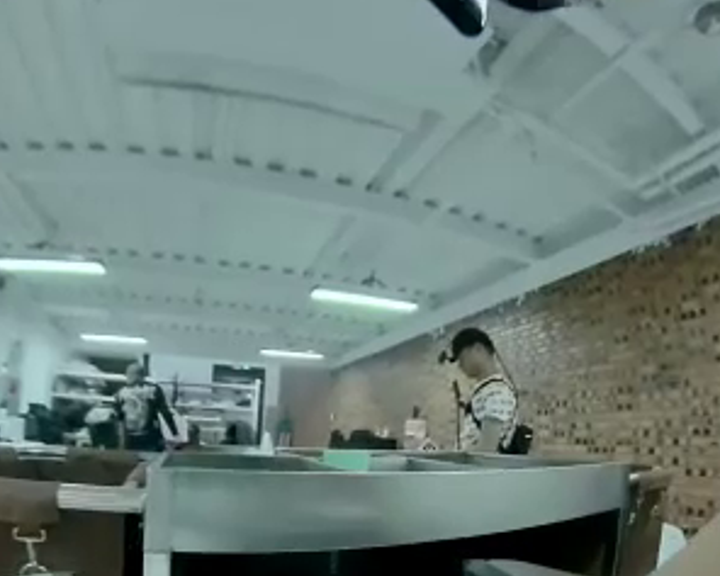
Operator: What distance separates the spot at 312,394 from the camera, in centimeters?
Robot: about 508.2 cm
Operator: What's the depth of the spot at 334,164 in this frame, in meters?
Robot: about 2.876 m
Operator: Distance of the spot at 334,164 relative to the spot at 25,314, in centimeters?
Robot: about 460.4 cm
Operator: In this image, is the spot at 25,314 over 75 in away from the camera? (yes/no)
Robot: yes
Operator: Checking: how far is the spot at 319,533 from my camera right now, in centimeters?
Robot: about 30.0 cm
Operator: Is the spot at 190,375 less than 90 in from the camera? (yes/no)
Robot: no
